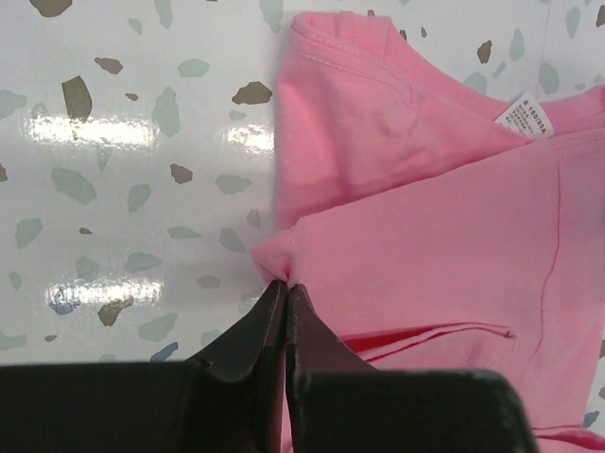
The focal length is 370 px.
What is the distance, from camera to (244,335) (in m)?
0.091

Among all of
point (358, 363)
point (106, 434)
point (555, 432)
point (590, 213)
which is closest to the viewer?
point (106, 434)

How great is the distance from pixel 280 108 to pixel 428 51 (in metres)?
0.089

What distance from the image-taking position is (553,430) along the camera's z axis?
0.252m

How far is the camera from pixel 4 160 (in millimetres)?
160

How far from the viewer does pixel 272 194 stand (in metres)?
0.190

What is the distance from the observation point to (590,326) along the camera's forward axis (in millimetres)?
236

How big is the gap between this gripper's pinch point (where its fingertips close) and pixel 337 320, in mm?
47

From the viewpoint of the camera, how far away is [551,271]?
0.714 feet

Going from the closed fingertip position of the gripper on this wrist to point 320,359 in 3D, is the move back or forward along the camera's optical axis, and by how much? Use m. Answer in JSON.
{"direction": "back", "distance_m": 0.072}

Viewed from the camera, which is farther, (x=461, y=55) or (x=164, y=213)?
(x=461, y=55)

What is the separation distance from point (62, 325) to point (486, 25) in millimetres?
270

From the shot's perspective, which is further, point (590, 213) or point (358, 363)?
point (590, 213)

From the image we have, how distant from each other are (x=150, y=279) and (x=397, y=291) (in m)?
0.126

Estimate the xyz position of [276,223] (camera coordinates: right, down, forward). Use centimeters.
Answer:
(-1.7, -0.3, 19.2)

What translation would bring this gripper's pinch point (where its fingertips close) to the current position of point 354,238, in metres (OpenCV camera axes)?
(0.030, -0.020, 0.030)

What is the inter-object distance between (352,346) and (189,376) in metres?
0.166

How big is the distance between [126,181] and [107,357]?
0.089 m

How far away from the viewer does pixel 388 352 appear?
0.647 ft

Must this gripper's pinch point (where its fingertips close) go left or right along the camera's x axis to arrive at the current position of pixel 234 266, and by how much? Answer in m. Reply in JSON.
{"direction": "left", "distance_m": 0.030}

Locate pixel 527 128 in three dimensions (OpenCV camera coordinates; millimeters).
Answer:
(126, -58, 210)

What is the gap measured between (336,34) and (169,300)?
0.154 m

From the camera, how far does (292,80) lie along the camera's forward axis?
0.552 feet

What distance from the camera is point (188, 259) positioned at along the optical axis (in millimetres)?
185

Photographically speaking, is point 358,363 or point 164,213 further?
point 164,213

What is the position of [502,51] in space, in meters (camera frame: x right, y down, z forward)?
(0.109, -0.101, 0.206)

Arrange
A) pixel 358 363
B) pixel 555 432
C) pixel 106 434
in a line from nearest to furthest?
pixel 106 434 < pixel 358 363 < pixel 555 432
